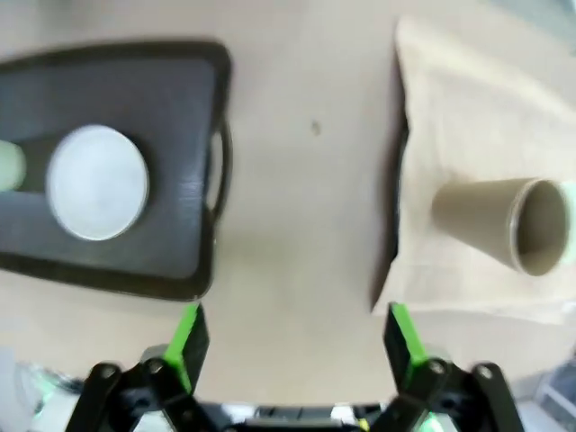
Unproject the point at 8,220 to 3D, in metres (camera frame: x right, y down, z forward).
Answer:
(-0.388, -0.004, 0.326)

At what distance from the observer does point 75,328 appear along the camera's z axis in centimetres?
35.7

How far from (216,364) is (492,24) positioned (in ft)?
2.018

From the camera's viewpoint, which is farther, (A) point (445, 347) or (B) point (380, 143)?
(A) point (445, 347)

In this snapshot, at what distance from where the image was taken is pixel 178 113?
33.4cm

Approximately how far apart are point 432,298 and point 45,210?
501 millimetres

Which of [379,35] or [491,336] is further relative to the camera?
[491,336]

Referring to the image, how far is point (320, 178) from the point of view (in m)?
0.361

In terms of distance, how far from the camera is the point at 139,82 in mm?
325

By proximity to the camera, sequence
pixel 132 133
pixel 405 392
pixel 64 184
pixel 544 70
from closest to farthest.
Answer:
1. pixel 405 392
2. pixel 64 184
3. pixel 132 133
4. pixel 544 70

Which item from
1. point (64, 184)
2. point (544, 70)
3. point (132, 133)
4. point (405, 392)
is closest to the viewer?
point (405, 392)

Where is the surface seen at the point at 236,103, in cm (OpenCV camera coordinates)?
(-6.2, -13.4, 34.3)

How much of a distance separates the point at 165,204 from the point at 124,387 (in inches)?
11.15

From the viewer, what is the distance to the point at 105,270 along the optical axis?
34.7cm

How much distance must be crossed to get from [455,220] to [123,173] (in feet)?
1.173

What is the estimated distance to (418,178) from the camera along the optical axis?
14.10 inches

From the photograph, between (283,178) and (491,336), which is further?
(491,336)

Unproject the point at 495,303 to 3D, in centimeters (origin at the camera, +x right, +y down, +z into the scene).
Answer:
(28.3, 11.2, 38.6)

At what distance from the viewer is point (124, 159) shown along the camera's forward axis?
31.3 centimetres

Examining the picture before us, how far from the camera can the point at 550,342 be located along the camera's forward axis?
43.6 centimetres

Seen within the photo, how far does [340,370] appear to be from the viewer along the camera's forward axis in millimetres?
396

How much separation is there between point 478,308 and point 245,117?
1.300ft

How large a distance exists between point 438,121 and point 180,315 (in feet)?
1.274
